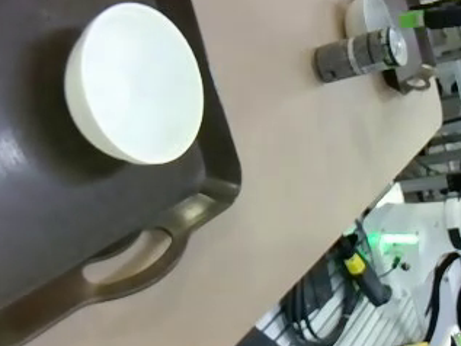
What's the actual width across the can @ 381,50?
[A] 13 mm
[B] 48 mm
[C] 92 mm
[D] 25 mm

B

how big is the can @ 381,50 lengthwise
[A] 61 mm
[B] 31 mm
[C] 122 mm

C

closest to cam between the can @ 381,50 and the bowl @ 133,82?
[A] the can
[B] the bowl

B

